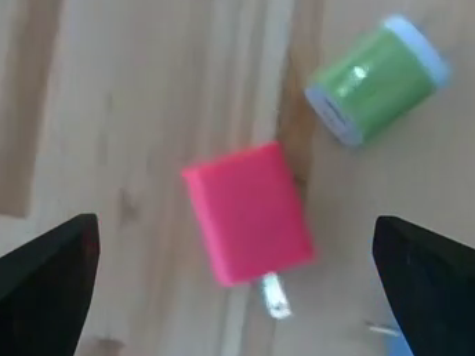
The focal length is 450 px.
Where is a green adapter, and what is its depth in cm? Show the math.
Pixel: (373, 80)
Endpoints: (351, 49), (402, 115)
Size in pixels = √((402 − 351)² + (115 − 49)²) = 83 px
Real size ≈ 2.7 cm
Distance from the camera = focal length × real size ÷ size in pixels = 450 × 2.7 ÷ 83 = 14.6 cm
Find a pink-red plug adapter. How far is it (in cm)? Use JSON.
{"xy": [247, 211], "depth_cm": 13.6}
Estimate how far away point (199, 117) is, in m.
0.170
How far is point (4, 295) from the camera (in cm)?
6.6
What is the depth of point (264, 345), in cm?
16.8
